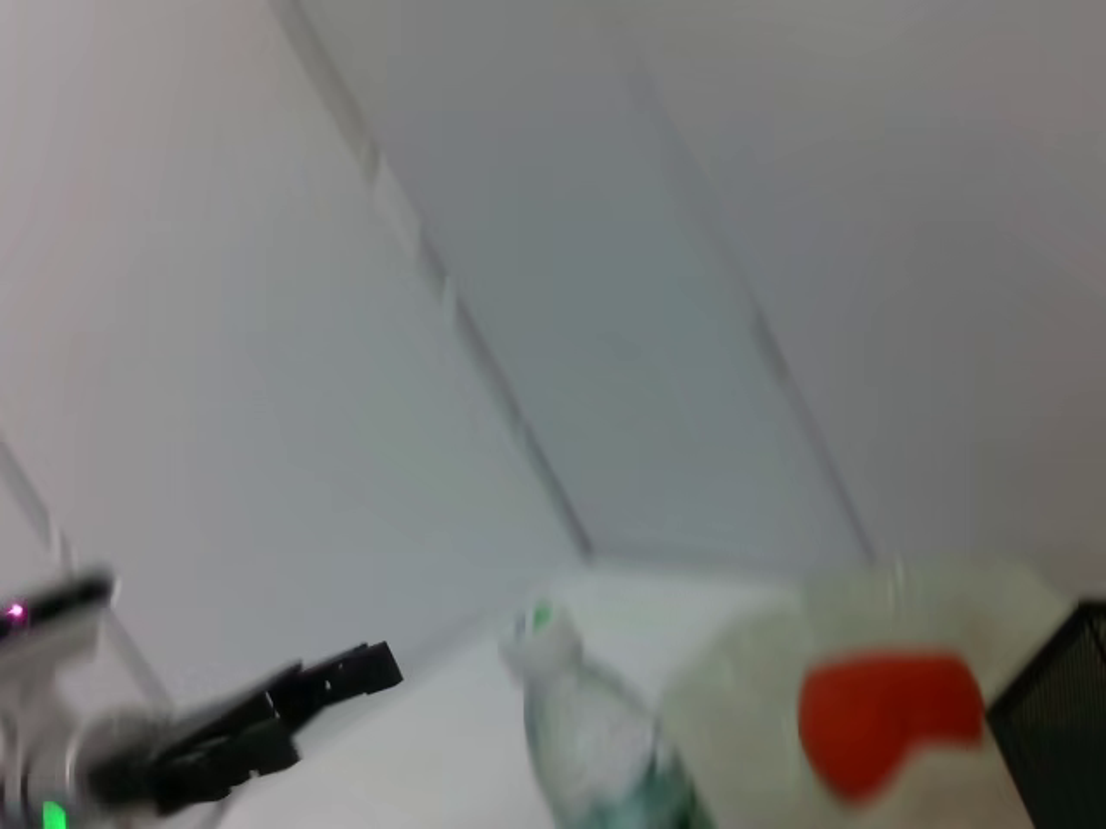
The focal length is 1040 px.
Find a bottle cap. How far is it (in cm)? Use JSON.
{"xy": [543, 643], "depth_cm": 44.1}
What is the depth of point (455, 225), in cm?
90.0
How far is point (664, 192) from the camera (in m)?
0.669
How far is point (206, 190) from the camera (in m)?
0.888
